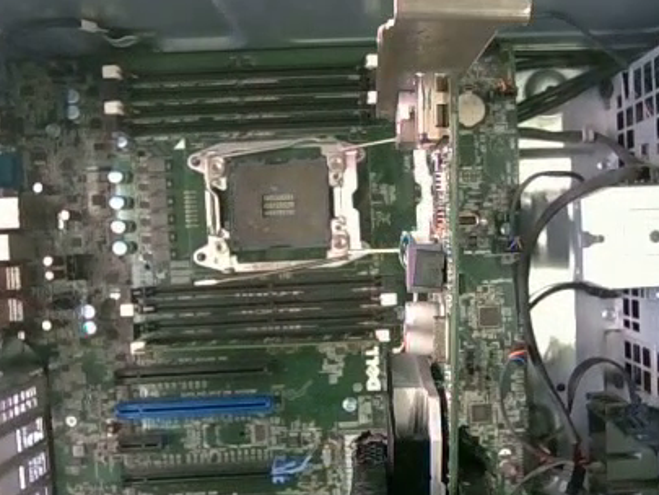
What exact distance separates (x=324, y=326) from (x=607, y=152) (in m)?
0.20

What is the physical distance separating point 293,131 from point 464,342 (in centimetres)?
16.1

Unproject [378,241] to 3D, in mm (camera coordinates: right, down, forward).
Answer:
(29, -3, 379)

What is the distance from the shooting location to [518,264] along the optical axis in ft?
1.22

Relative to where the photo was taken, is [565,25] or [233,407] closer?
[565,25]

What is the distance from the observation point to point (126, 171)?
15.25 inches

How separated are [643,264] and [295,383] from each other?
8.11 inches

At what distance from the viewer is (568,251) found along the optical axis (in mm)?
387

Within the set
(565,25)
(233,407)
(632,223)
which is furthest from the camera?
(233,407)

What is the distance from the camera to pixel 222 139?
0.39 m

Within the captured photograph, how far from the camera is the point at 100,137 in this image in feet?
1.28

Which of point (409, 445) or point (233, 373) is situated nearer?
point (409, 445)

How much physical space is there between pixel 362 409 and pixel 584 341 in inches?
5.76

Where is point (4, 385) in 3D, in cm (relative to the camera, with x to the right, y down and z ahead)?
(-17.3, 7.4, 35.6)

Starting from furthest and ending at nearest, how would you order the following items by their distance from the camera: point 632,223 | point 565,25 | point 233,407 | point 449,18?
point 233,407 > point 565,25 > point 632,223 > point 449,18

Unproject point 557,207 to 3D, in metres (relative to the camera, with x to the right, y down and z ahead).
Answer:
(0.115, -0.020, 0.314)

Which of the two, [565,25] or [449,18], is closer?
[449,18]

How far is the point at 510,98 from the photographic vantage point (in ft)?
1.23

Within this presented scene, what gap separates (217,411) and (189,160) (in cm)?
14.8

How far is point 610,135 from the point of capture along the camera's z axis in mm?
387

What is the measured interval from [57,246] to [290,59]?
17.5cm

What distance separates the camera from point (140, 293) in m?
0.38

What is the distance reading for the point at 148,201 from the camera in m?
0.39
